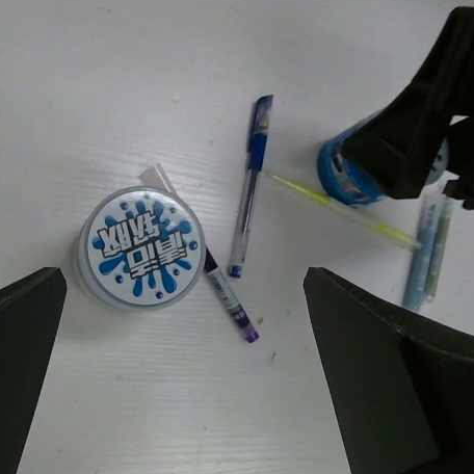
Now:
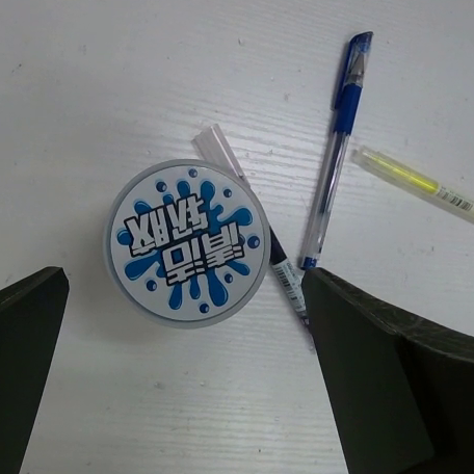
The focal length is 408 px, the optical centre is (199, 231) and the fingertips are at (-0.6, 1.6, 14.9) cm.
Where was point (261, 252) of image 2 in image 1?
[199, 252]
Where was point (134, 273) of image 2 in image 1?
[106, 270]
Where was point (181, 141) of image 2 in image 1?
[130, 177]
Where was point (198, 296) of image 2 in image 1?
[154, 286]
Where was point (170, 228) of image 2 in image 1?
[132, 236]
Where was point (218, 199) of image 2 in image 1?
[166, 214]
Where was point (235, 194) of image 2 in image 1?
[178, 211]
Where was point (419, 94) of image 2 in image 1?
[310, 139]
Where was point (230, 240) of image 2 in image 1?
[176, 244]
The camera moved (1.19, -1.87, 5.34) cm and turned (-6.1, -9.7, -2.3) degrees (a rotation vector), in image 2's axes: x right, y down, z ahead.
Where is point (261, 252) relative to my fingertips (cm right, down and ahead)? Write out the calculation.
Match in image 1: (199, 252)
Lens distortion: small
Without the rotation = (199, 252) rotated by (6.1, 9.7, 2.3) degrees = (269, 210)
Disparity in y = 210 - 252 = -42 px
Pixels from centre = 210 - 231 = -21 px
Depth = (focal length * move down - pixels from centre * move ahead) / disparity = (408 * (-1.87) - (-21) * 5.34) / (-42) = (-762.96 - (-112.14)) / (-42) = -650.82 / (-42) = 15.5 cm
Right of the camera = (x - centre x) * depth / focal length = (261 - 199) * 15.5 / 408 = 2.4 cm
Down from the camera = (y - centre y) * depth / focal length = (252 - 231) * 15.5 / 408 = 0.8 cm
Offset = (right, down, depth) - fingertips = (2.4, 0.8, 15.5) - (-0.6, 1.6, 14.9) = (3.0, -0.8, 0.6) cm
If I closed now, would that point be between the fingertips? maybe
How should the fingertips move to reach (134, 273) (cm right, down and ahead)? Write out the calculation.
Match in image 1: (106, 270)
Lens distortion: small
Without the rotation = (106, 270) rotated by (6.1, 9.7, 2.3) degrees = (176, 224)
Disparity in y = 224 - 273 = -49 px
Pixels from centre = 224 - 231 = -7 px
Depth = (focal length * move down - pixels from centre * move ahead) / disparity = (408 * (-1.87) - (-7) * 5.34) / (-49) = (-762.96 - (-37.38)) / (-49) = -725.58 / (-49) = 14.8 cm
Right of the camera = (x - centre x) * depth / focal length = (134 - 199) * 14.8 / 408 = -2.4 cm
Down from the camera = (y - centre y) * depth / focal length = (273 - 231) * 14.8 / 408 = 1.5 cm
Offset = (right, down, depth) - fingertips = (-2.4, 1.5, 14.8) - (-0.6, 1.6, 14.9) = (-1.8, -0.1, -0.1) cm
If I closed now, would that point be between the fingertips? yes
